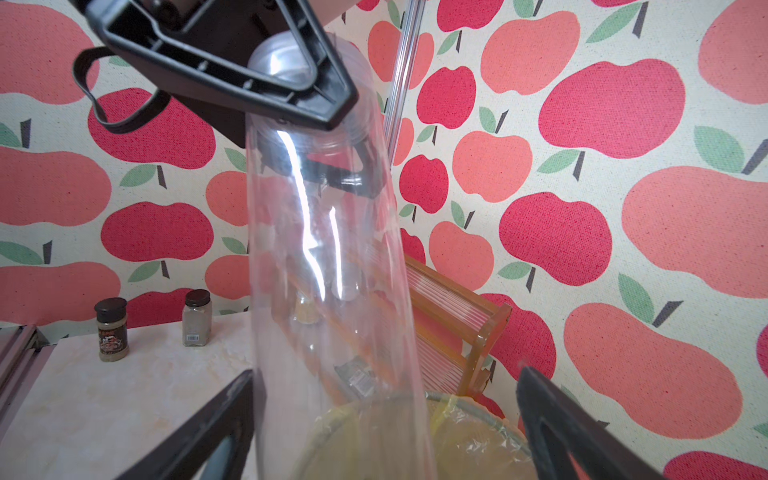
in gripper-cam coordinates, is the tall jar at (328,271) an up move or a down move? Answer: Up.
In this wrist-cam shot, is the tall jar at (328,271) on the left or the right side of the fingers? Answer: Left.
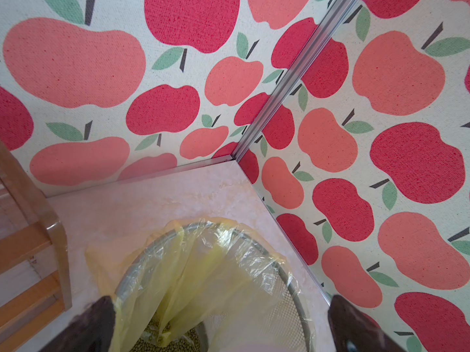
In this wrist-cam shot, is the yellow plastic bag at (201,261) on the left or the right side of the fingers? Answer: Left.
